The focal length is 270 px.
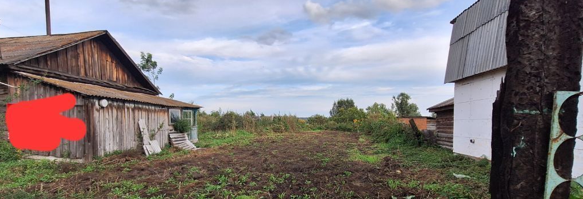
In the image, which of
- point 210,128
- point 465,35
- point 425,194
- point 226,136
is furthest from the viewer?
point 210,128

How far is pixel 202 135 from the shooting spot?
1662 centimetres

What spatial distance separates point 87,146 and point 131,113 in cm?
202

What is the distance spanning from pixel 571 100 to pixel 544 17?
0.57 meters

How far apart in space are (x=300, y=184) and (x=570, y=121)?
4004 mm

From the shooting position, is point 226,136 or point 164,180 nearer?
point 164,180

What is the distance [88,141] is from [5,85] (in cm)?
276

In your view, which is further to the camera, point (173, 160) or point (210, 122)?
point (210, 122)

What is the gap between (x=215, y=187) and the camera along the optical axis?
16.1ft

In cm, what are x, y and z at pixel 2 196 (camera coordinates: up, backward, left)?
(-119, -307, 355)

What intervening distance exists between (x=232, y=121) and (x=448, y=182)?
49.4 ft

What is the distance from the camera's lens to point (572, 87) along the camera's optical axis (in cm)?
194

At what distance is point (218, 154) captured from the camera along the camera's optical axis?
9203mm

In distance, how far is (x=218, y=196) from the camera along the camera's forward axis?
437 centimetres

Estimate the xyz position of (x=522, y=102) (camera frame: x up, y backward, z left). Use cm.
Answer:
(-2, -195, -153)

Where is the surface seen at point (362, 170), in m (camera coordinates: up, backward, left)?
(-1.64, -6.47, -1.61)

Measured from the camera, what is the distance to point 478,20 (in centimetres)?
762

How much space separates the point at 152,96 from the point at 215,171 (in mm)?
8855

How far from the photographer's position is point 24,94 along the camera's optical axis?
21.9ft

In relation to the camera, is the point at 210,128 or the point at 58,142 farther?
the point at 210,128

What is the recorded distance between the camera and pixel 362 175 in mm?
5971

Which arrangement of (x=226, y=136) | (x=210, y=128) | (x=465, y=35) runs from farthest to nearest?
(x=210, y=128)
(x=226, y=136)
(x=465, y=35)

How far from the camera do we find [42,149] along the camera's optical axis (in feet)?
22.4
